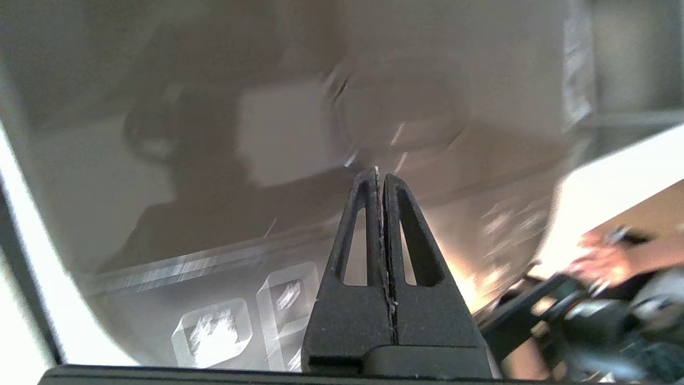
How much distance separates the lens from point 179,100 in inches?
5.08

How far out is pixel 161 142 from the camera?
127 mm

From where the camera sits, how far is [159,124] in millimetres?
127

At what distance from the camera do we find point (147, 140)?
126 mm

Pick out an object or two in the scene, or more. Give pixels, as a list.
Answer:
- glossy lid (300, 133)
- round vent (400, 112)

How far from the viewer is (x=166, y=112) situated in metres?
0.128

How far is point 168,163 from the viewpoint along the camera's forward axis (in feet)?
0.420

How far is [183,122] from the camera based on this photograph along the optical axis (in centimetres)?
13.0

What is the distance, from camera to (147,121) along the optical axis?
4.95 inches
